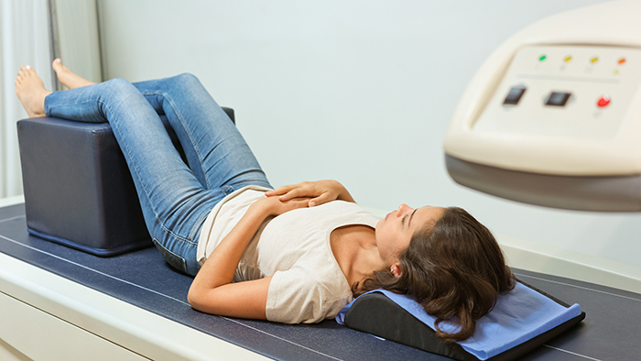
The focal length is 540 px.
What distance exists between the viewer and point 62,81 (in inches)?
84.7

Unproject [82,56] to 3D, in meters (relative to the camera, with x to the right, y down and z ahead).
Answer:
(-1.56, -0.82, 3.52)

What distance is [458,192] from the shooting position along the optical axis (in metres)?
2.41

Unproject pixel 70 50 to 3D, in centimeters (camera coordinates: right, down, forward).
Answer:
(-160, -83, 343)

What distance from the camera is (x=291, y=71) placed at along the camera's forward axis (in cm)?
283

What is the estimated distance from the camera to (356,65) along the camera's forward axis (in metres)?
2.58

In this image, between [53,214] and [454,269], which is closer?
[454,269]

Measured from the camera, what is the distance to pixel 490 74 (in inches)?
23.0

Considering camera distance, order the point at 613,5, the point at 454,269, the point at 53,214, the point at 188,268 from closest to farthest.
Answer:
the point at 613,5 < the point at 454,269 < the point at 188,268 < the point at 53,214

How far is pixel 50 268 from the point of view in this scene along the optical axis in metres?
1.55

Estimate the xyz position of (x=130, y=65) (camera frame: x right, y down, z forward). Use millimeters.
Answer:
(-1282, -776, 3611)

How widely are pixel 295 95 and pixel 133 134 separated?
133cm

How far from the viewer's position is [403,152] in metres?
2.51

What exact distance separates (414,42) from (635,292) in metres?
1.37

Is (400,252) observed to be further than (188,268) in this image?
No

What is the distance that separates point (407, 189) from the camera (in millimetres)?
2551

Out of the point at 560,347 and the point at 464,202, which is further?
the point at 464,202

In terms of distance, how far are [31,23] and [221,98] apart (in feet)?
3.95

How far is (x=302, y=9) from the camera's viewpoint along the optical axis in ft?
8.95

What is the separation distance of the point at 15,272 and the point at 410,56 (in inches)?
68.8

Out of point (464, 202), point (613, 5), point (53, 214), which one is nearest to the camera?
point (613, 5)

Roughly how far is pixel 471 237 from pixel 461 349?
0.76ft

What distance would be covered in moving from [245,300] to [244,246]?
0.47 ft
